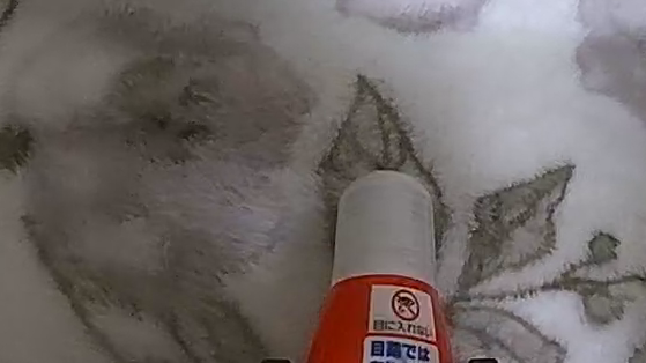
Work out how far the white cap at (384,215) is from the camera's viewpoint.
132 millimeters
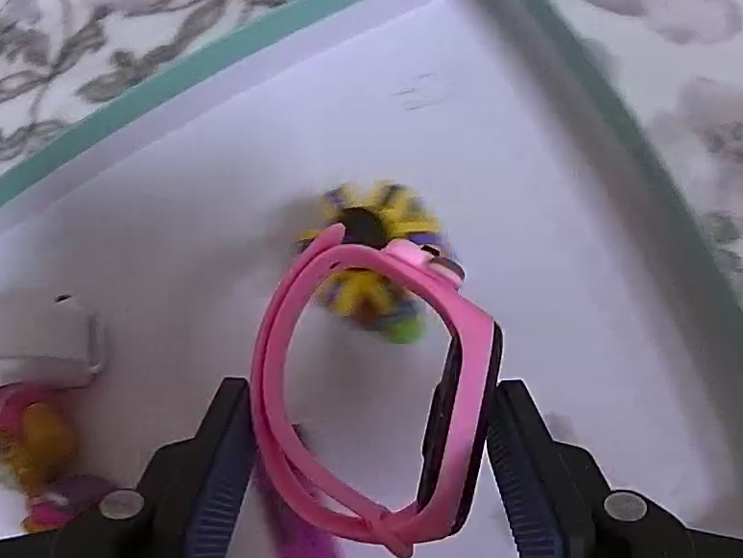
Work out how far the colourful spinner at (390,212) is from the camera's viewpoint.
154 millimeters
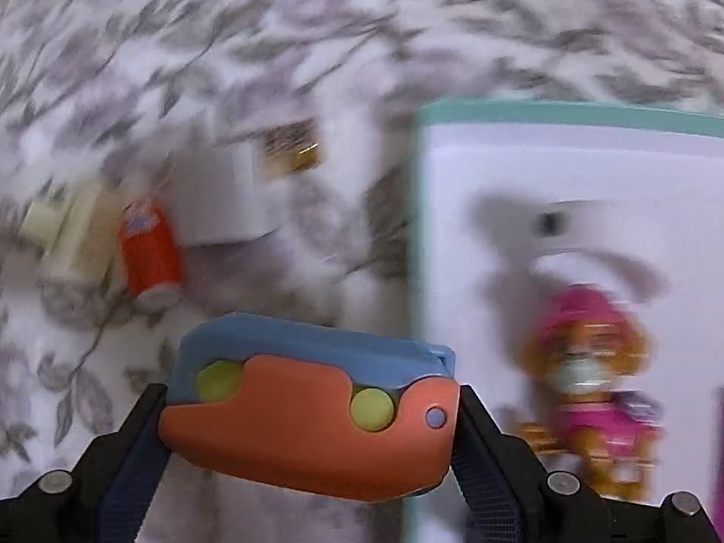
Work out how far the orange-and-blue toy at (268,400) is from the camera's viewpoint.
99 millimeters
